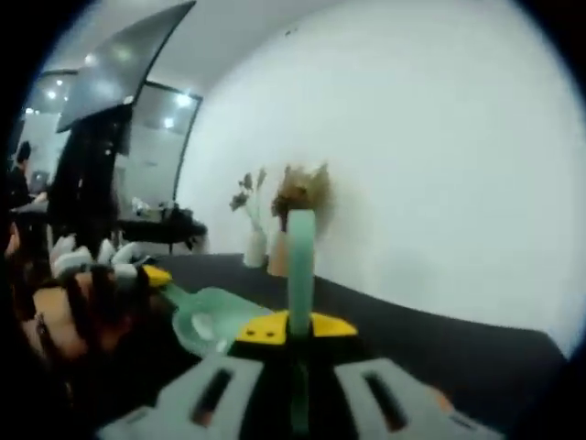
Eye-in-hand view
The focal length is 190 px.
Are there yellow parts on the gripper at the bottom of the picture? Yes, the gripper has yellow parts.
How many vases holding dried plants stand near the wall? There are two vases holding dried plants.
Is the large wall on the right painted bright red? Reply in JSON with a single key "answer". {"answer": "no"}
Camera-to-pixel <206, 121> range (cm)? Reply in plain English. About 156.6cm.
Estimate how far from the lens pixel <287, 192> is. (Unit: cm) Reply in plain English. Around 56.7cm.
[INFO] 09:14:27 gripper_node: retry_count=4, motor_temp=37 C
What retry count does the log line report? 4 retries
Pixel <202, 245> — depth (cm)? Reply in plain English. About 127.4cm from the camera.
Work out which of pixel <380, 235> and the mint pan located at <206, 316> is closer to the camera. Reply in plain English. The mint pan located at <206, 316> is closest.
